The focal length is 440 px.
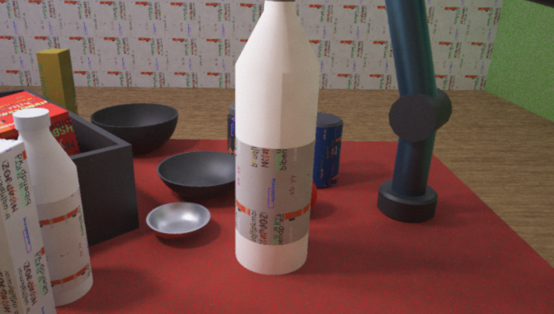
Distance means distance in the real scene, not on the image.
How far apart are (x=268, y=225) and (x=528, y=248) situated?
350mm

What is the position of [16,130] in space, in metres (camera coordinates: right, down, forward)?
(-0.319, -0.032, 0.528)

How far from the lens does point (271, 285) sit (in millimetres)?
491

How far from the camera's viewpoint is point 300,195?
484mm

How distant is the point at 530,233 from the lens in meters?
1.834

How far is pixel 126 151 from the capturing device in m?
0.543

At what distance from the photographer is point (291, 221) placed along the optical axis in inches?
19.21

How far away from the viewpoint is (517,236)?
24.04 inches

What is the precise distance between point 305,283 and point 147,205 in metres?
0.280

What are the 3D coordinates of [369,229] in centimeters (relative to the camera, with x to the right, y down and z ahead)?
(12.6, 9.9, 61.3)

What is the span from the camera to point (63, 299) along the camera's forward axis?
0.443m

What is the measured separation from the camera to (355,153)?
2.893ft

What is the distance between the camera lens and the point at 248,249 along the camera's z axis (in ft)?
1.662

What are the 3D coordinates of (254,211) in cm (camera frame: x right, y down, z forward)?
(-2.5, 5.9, 48.3)

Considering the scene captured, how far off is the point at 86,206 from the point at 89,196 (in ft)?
0.042
